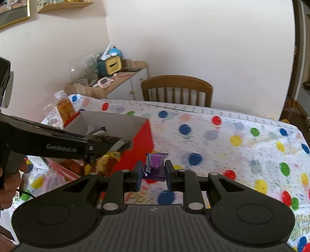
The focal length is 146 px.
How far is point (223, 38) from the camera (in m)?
0.819
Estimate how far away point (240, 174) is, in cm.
31.2
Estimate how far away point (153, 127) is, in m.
0.511
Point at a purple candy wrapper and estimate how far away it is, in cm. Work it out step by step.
Location: (155, 165)
Edges: (153, 180), (157, 152)
Size in pixels = √((157 − 153)² + (180 − 152)²) = 28 px
Actual size ≈ 2.7 cm
Distance from the camera = focal length × actual size ÷ size in pixels = 146 × 2.7 ÷ 28 = 14.1 cm
